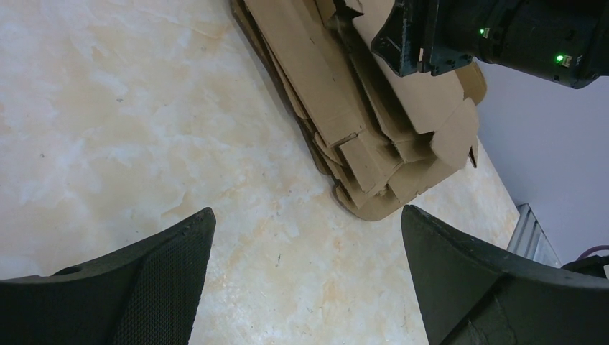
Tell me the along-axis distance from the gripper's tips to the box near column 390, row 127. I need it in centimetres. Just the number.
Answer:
19.7
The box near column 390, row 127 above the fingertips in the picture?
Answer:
yes
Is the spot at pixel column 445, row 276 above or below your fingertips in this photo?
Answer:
below
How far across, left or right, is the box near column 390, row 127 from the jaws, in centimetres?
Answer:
right by 9.5
